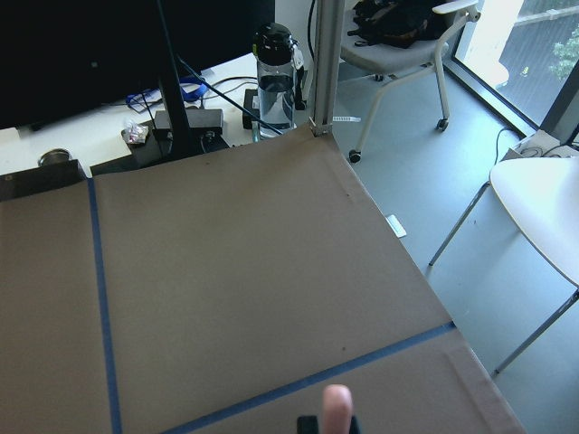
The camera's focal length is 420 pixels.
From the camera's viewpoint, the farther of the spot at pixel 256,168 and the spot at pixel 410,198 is the spot at pixel 410,198.
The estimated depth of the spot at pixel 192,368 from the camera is 0.472 m.
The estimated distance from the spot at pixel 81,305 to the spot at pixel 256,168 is 0.317 m.
